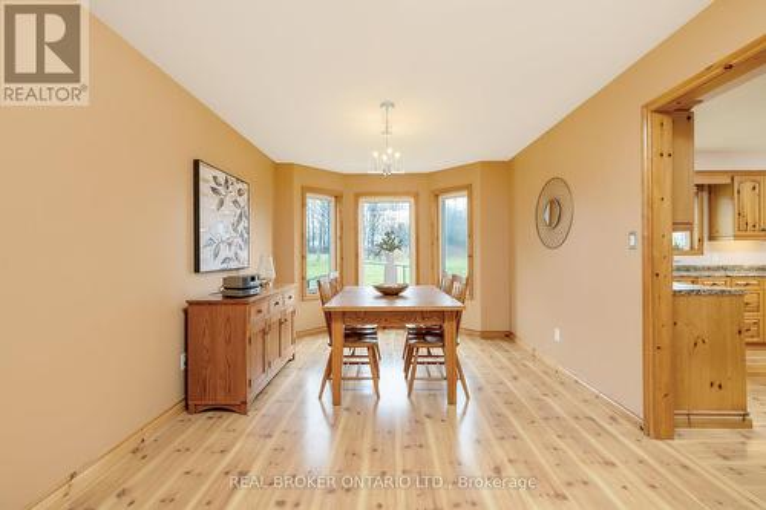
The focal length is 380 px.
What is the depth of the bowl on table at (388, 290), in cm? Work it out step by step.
Endpoints: (373, 287), (408, 287)
Actual size ≈ 31.9 cm
Size in pixels = 408 - 373 = 35 px
Depth = focal length × actual size / size in pixels = 380 × 31.9 / 35 = 346.3 cm
